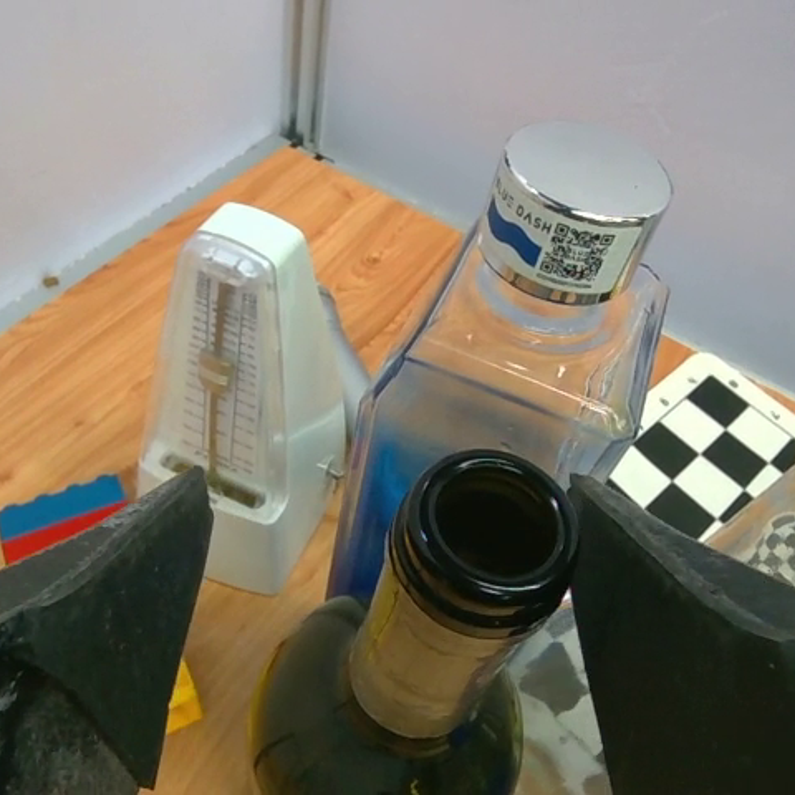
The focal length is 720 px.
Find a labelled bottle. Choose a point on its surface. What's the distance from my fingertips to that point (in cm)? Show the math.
Where the fingertips would meet: pixel (385, 488), depth ≈ 14.9 cm
Labelled bottle: pixel (517, 371), depth ≈ 14.6 cm
Forward = object depth − fingertip depth = 14.6 − 14.9 = -0.3 cm
Right of the fingertips ≈ 2.7 cm
Down from the fingertips ≈ -2.4 cm
Straight-line distance = √(forward² + right² + down²) = √((-0.3)² + 2.7² + (-2.4)²) = 3.6 cm
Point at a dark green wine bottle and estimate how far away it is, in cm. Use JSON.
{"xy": [386, 708], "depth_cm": 13.7}
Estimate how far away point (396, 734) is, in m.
0.15
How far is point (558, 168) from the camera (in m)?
0.13
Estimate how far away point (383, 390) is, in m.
0.16
